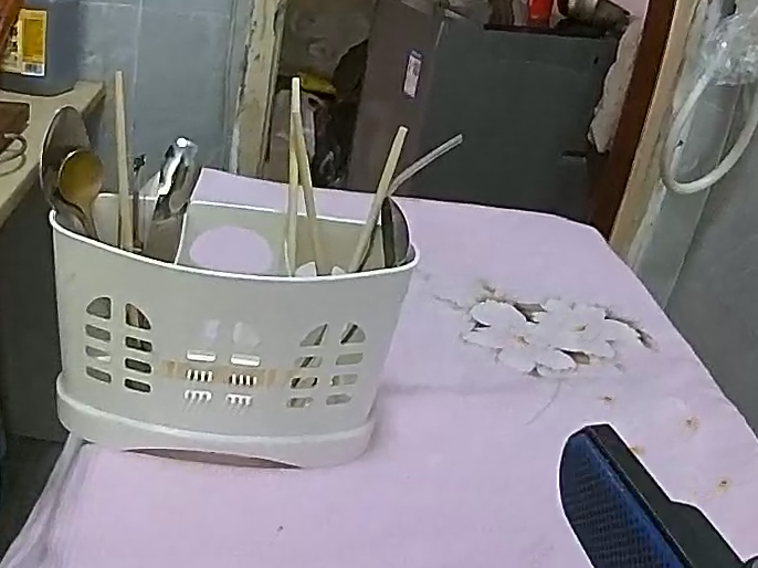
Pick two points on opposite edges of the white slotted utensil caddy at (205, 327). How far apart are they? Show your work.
True size ≈ 17.4 cm
Endpoints: (57, 313), (389, 346)
Size in the image = sqrt((389 - 57)^2 + (346 - 313)^2) = 334 px
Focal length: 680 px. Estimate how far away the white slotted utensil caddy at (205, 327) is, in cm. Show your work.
Depth = focal length * true size / size in the image = 680 * 17.4 / 334 = 35.4 cm
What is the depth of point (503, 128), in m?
1.415
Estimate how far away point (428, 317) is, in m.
0.535
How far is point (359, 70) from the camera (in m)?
1.878
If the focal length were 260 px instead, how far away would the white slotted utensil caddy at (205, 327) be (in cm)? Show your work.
Depth = focal length * true size / size in the image = 260 * 17.4 / 334 = 13.5 cm
